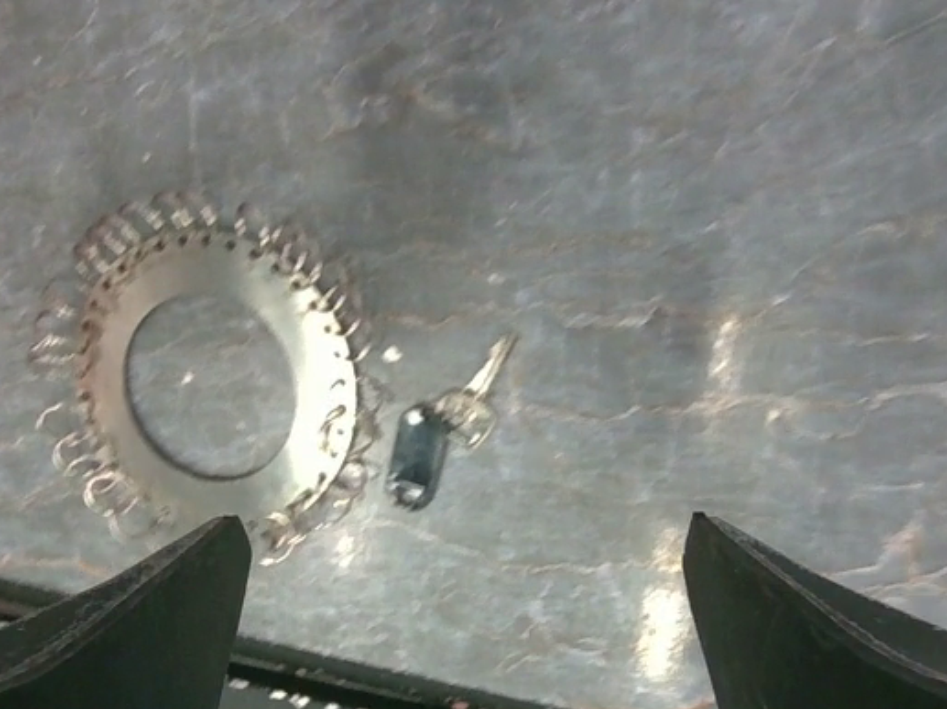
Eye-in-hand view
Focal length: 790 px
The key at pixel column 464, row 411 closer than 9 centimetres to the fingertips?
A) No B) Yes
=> A
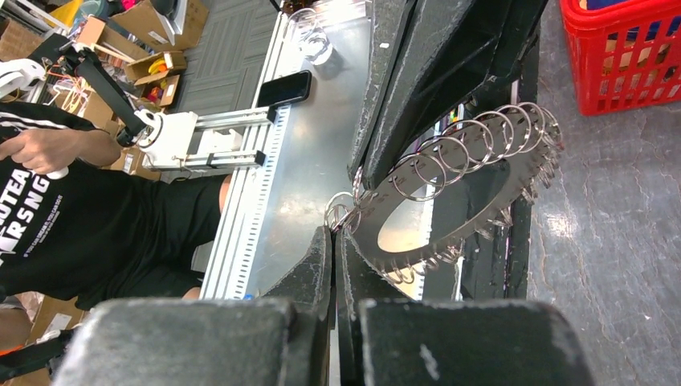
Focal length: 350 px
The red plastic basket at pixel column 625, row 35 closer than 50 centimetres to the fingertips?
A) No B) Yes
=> B
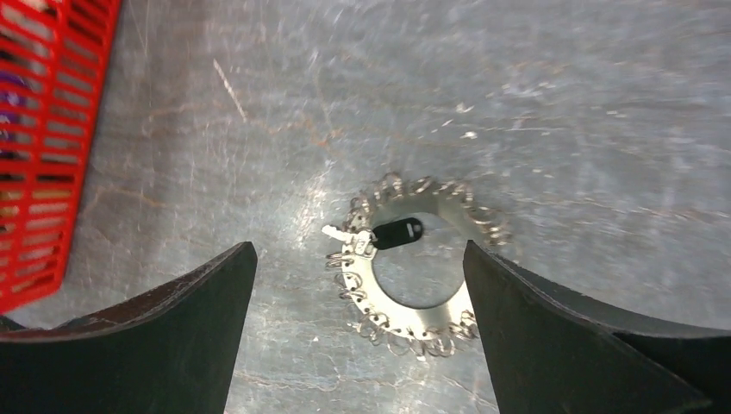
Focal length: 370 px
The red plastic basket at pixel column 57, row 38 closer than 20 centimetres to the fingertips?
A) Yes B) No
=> B
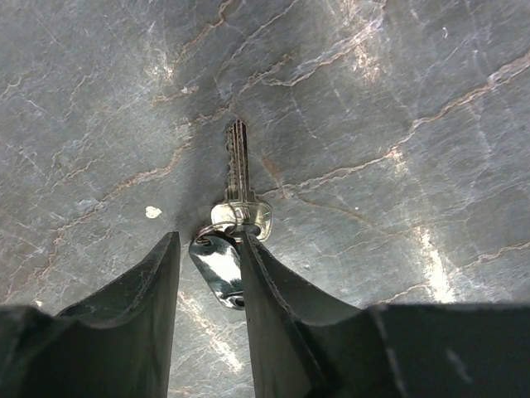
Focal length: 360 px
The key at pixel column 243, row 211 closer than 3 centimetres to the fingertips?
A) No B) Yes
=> B
